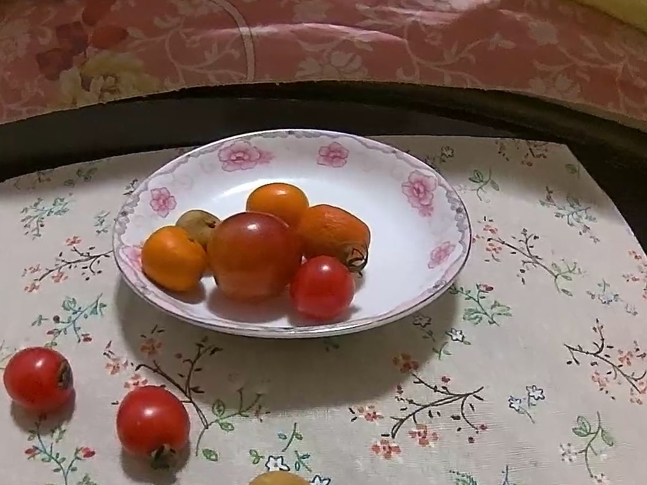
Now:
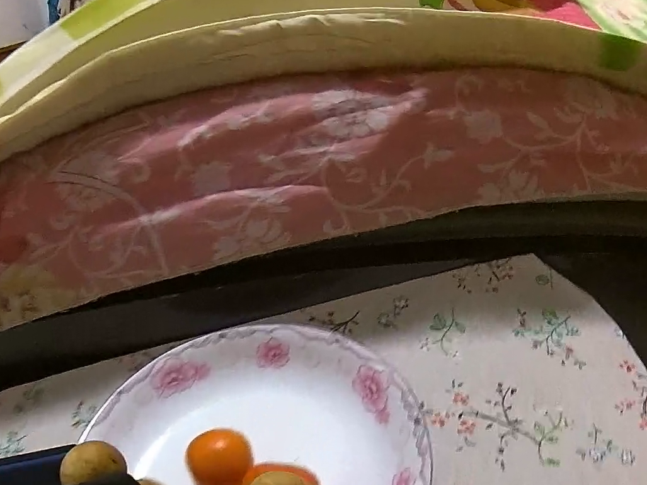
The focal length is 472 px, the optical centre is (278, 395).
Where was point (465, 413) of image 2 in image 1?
[493, 239]
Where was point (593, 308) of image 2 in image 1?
[611, 208]
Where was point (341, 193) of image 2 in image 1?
[418, 48]
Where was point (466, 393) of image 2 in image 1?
[495, 227]
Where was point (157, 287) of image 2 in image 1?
[237, 90]
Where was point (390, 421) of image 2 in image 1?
[434, 213]
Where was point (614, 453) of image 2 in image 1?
[620, 303]
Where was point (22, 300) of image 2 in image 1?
[105, 82]
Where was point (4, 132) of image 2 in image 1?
out of view
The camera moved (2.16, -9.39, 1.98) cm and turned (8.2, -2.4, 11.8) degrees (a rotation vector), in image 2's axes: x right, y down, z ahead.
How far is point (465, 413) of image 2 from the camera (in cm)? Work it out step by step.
Same point in image 1: (493, 239)
Lens distortion: too large to triangulate
Estimated depth ≈ 24.2 cm
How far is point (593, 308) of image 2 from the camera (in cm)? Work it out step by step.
Same point in image 1: (611, 208)
Lens distortion: too large to triangulate
Estimated depth ≈ 26.1 cm
